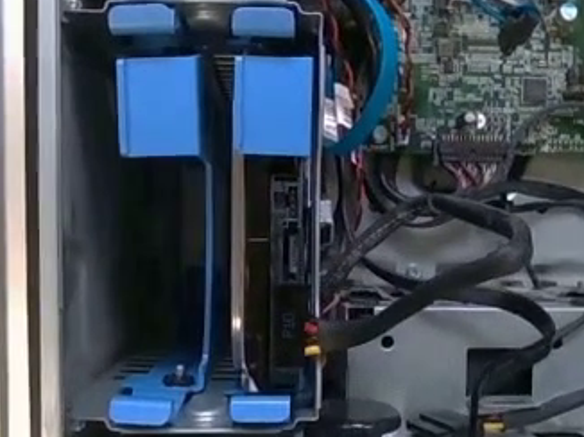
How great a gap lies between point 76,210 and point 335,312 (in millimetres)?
101

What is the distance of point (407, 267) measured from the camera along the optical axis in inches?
13.38

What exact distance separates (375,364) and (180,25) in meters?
0.131

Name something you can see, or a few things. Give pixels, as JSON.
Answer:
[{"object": "blue cable", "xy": [386, 38]}, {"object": "black disk wire connector", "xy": [353, 428]}]

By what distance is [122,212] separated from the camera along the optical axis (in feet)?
0.858

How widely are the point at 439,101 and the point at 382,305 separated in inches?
4.73

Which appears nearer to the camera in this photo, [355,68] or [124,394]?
[124,394]

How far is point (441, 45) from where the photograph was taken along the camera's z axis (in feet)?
1.081

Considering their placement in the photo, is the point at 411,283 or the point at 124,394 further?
the point at 411,283

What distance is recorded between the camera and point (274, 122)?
0.630ft

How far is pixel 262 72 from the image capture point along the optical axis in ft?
0.630

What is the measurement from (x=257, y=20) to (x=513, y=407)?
15.8cm

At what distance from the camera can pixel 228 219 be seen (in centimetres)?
22.7

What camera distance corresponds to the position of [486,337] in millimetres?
252

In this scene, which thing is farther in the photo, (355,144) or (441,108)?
(441,108)

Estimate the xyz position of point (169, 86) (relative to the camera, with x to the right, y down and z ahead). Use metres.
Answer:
(-0.033, -0.035, 0.192)

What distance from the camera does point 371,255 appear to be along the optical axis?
0.340 metres

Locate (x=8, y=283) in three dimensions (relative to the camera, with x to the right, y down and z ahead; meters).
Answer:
(-0.137, 0.032, 0.339)
